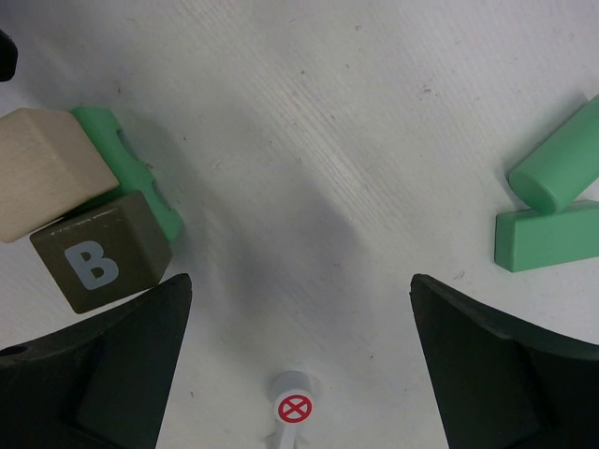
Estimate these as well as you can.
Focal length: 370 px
Prompt: Left of the end effector or right of it, where's the green block @ (533, 238)? Tell me briefly.
Response: The green block @ (533, 238) lies to the gripper's right.

Prompt: Left of the end effector or right of it, where's the wooden cube @ (52, 168)? Tell me briefly.
Response: The wooden cube @ (52, 168) lies to the gripper's left.

Prompt: From fingertips to the red crossed circle @ (294, 407), what's the distance in centimetres? Tell me briefly.
Response: The red crossed circle @ (294, 407) is located 8.6 centimeters from the end effector's fingertips.

